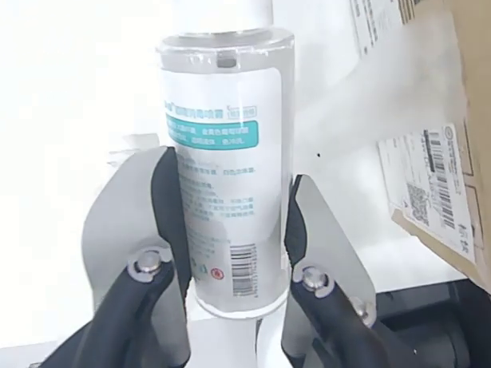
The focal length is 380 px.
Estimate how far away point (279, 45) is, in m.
0.098
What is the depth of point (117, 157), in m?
0.298
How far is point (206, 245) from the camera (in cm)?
12.4
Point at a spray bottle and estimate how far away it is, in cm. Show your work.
Position in the image: (229, 67)
Edge pixels: (161, 62), (293, 62)
Span in pixels = 293 - 161 = 132 px
Real span ≈ 3.5 cm
Depth = focal length × real span / span in pixels = 380 × 3.5 / 132 = 10.1 cm
